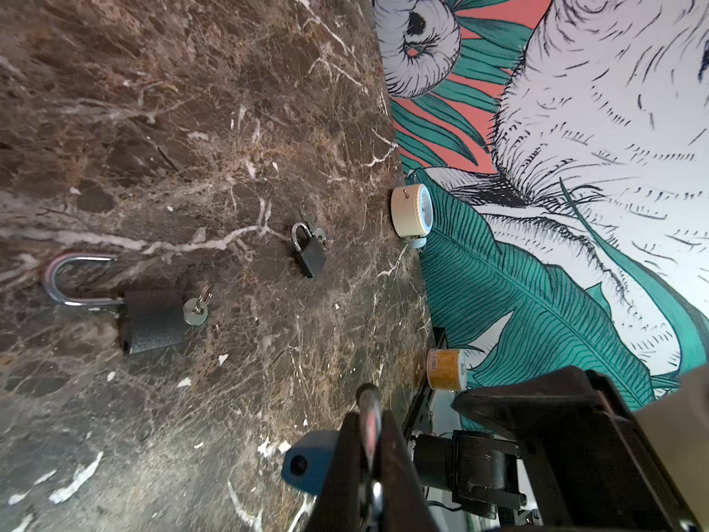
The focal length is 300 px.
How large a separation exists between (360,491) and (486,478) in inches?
15.77

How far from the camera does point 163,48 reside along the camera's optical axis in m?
0.20

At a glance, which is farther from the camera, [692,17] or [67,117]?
[692,17]

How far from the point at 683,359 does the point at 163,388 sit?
0.79 meters

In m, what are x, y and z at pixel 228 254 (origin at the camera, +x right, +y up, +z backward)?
(-0.095, 0.009, -0.233)

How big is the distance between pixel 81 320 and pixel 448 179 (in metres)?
0.61

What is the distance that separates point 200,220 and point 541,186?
580 millimetres

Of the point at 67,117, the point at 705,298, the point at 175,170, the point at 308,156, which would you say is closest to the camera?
the point at 67,117

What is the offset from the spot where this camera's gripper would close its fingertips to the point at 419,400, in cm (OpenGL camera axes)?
(11.3, -17.4, -43.8)

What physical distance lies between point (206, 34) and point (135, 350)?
0.22 meters

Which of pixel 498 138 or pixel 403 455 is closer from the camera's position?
pixel 403 455

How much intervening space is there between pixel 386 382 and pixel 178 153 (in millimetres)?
366

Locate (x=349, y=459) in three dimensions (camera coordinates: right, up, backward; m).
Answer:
(-0.001, -0.044, -0.074)

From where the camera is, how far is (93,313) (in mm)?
162

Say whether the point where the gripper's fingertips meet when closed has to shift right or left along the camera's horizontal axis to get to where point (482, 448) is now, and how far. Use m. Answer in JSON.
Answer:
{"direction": "right", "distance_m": 0.165}

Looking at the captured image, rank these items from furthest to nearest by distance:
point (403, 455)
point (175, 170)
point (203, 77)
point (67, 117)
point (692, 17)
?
point (692, 17), point (203, 77), point (175, 170), point (67, 117), point (403, 455)

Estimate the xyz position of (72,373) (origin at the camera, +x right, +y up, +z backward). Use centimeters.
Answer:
(-13.7, -4.9, -15.3)

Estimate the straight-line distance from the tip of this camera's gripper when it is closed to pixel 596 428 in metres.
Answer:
0.15

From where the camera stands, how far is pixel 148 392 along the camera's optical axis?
18.1 cm

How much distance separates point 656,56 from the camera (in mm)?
427

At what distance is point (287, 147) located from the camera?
30.0 cm

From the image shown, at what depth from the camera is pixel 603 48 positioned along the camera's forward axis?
0.45 m

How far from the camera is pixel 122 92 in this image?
0.18 metres

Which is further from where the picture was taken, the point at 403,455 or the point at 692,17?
the point at 692,17

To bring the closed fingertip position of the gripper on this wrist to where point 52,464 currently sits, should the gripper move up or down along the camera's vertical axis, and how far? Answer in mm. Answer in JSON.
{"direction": "down", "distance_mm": 37}

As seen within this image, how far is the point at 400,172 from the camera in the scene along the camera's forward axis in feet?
1.87

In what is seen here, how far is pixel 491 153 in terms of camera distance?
57.0 cm
